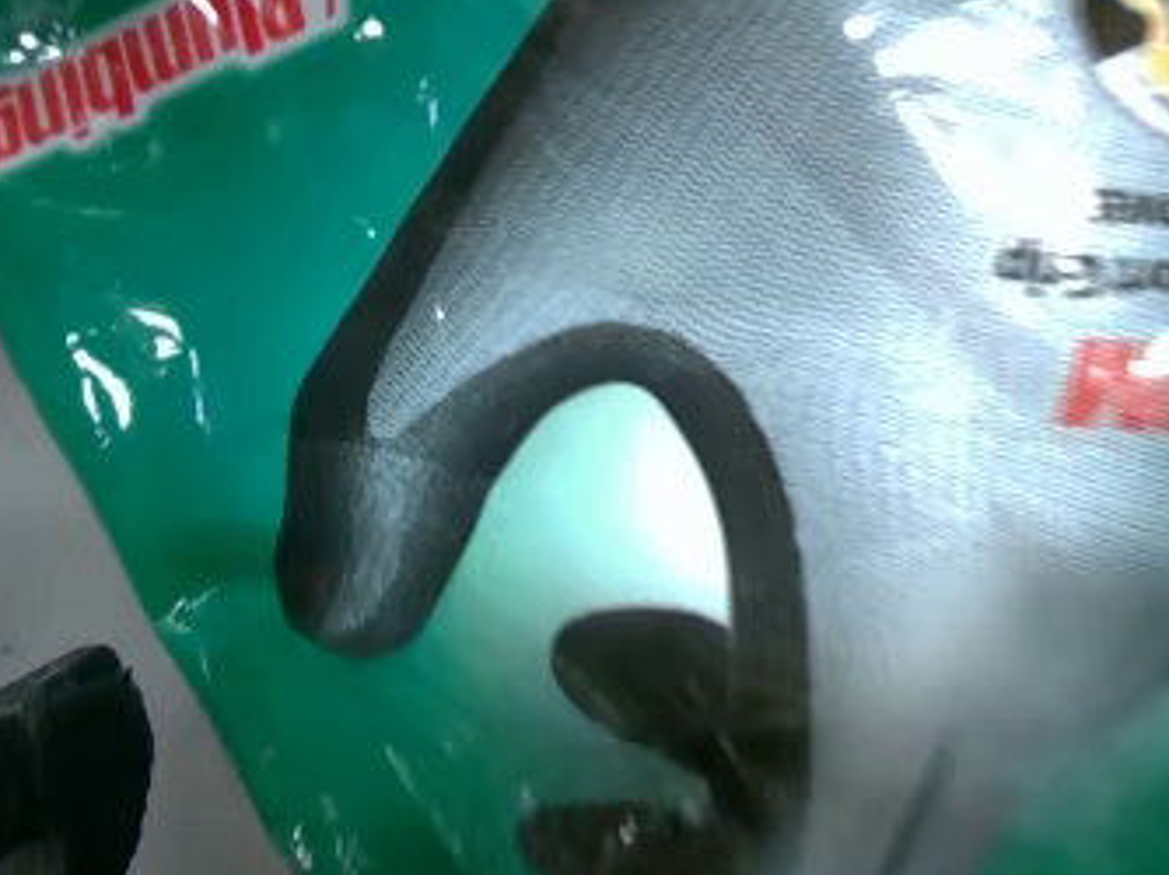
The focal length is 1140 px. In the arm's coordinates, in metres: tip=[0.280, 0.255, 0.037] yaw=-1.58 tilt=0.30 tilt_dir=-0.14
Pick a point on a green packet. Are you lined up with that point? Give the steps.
Green packet: at (726, 138)
Spot straight below the gripper: (723, 697)
Offset right in the image ≈ 0.001 m
Offset up in the image ≈ 0.047 m
Image right, in the arm's axes = (cos(yaw), sin(yaw)) = (cos(-1.58), sin(-1.58)) = (-0.009, -1.000)
Image up, in the arm's axes = (-sin(yaw), cos(yaw)) = (1.000, -0.009)
Move = offset right · image right + offset up · image up = 0.001 · (-0.009, -1.000) + 0.047 · (1.000, -0.009) = (0.047, -0.001) m
Goal = tip + move = (0.280, 0.255) + (0.047, -0.001) = (0.327, 0.254) m
Length of the move = √(0.047² + (-0.001)²) = 0.047 m
Lined up (within 0.02 m)? 0.047 ≥ 0.02, so no
